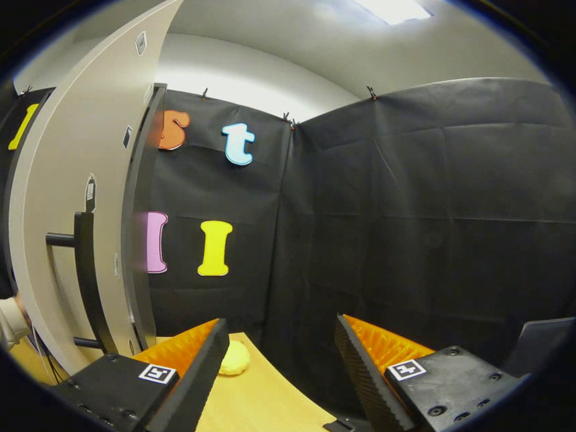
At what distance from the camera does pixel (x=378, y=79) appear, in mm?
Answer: 1650 mm
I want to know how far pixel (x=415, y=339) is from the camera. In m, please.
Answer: 0.524 m
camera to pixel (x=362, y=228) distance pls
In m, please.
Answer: 0.806 m
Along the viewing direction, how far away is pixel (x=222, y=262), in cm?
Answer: 109.8 cm
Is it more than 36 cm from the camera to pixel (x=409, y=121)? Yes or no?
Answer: yes
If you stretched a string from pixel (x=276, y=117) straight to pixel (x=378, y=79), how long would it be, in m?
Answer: 1.345 m
